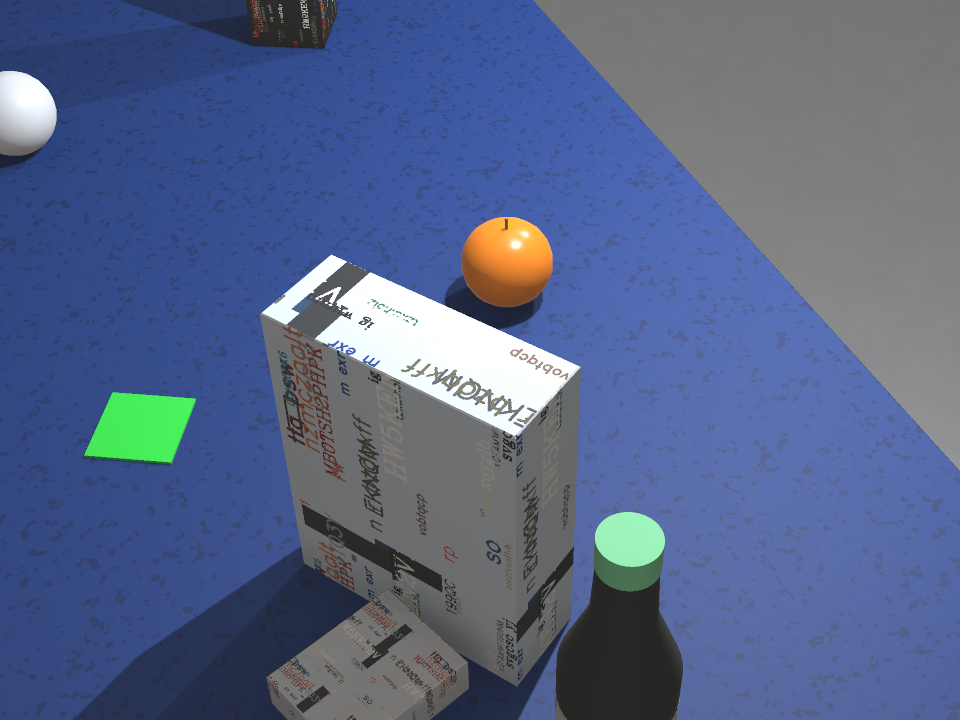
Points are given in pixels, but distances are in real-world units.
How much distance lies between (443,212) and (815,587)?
45.4cm

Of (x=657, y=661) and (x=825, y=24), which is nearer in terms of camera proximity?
(x=657, y=661)

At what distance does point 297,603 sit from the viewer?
852mm

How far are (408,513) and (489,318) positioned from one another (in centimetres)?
30.7

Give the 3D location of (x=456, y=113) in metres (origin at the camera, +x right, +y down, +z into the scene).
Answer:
(-0.021, -0.223, 1.241)

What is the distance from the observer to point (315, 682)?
2.550 ft

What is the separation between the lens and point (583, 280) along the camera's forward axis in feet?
3.51

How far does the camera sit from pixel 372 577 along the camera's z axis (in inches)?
32.69

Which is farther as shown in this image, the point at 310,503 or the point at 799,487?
the point at 799,487

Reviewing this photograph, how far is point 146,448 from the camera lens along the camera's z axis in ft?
3.11

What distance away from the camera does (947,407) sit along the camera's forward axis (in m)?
2.01

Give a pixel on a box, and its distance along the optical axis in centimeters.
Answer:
(372, 669), 78.3 centimeters

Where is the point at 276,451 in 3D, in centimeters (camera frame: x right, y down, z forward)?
(-14.0, 6.3, 94.5)

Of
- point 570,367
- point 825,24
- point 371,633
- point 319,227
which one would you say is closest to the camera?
point 570,367

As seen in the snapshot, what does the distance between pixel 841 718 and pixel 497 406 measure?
29.1 cm

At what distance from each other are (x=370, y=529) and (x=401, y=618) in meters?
0.06

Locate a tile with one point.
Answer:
(140, 428)

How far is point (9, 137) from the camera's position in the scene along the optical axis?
1.17m

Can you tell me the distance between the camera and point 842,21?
110.54 inches
